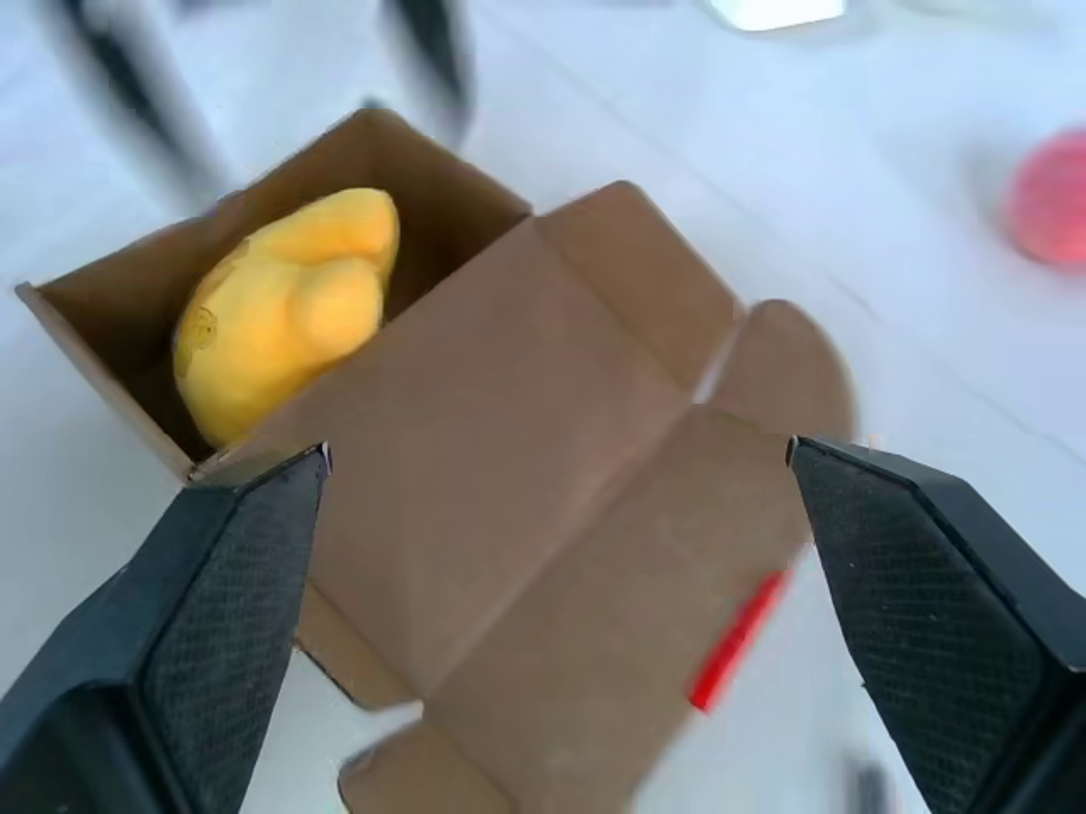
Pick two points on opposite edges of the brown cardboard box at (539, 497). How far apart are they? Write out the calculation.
Real size ~ 23.9 cm
Edges: (314, 147), (683, 720)
Size in pixels = sqrt((683 - 314)**2 + (720 - 147)**2) = 682 px
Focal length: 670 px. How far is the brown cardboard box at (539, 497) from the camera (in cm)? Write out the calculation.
Distance = focal length * real size / size in pixels = 670 * 23.9 / 682 = 23.5 cm
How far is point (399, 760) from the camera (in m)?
0.192
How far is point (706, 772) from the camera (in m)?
0.195
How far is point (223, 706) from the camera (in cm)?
6.7
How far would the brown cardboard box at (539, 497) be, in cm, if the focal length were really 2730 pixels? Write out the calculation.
Distance = focal length * real size / size in pixels = 2730 * 23.9 / 682 = 95.7 cm
